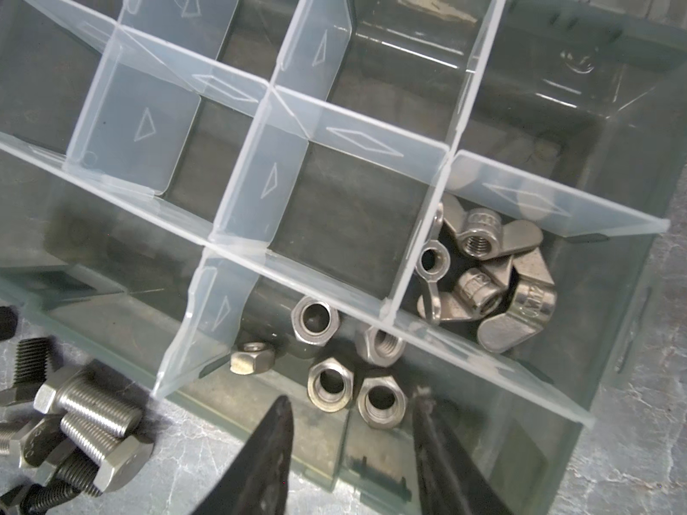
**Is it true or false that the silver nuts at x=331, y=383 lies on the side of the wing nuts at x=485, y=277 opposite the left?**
false

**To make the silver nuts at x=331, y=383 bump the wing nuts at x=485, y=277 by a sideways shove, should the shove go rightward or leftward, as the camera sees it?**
rightward

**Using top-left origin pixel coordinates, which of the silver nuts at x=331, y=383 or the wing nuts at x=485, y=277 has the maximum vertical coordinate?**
the silver nuts

